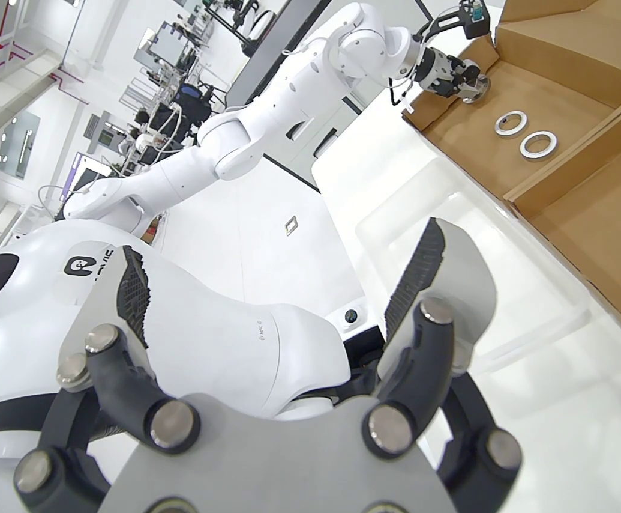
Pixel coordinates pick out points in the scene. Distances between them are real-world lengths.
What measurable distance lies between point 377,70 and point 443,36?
42.3cm

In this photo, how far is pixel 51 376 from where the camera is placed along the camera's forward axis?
0.897 ft

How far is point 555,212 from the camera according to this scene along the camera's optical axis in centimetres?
42.2

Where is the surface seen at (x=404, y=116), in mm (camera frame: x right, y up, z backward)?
(198, 304, -609)

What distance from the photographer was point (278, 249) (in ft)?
7.449

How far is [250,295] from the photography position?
2370 millimetres

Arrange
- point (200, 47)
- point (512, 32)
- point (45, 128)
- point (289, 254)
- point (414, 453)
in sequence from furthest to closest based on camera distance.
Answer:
point (45, 128), point (200, 47), point (289, 254), point (512, 32), point (414, 453)

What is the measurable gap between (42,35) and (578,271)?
6838 millimetres

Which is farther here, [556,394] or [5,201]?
[5,201]

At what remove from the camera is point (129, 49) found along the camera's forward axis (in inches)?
154.15

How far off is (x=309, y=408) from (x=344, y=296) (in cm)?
111.7

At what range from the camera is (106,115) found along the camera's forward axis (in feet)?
14.529

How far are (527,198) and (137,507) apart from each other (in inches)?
19.96

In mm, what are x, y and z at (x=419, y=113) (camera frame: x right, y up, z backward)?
(231, 310, -610)

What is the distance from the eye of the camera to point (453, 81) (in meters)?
0.498

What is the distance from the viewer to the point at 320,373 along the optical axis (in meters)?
0.552

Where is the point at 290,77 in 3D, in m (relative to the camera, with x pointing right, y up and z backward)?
(-0.037, 0.296, -0.446)

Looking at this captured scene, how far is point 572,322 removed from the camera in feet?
1.229

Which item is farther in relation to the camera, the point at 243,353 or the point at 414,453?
the point at 243,353

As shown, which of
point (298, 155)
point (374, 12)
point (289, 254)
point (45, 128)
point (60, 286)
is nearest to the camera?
point (60, 286)

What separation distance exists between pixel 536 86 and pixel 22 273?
0.837m

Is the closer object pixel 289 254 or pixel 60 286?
pixel 60 286

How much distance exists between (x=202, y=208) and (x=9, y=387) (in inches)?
152.23
